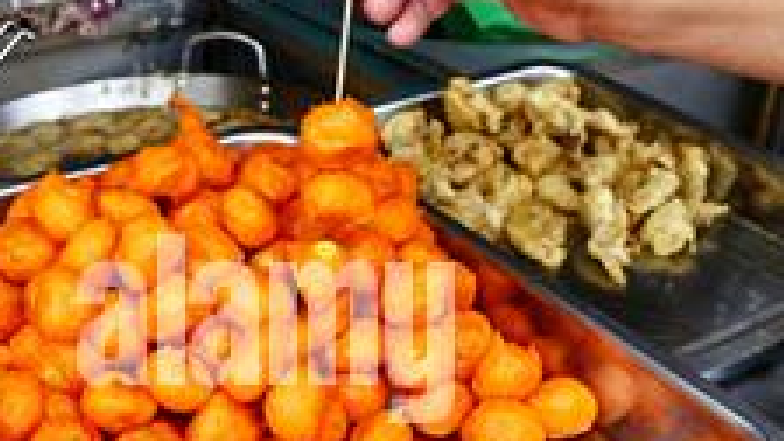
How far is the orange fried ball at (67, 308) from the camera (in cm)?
50.2
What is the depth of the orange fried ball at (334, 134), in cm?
55.5
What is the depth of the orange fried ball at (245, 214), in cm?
54.2
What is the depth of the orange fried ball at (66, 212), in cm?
53.6
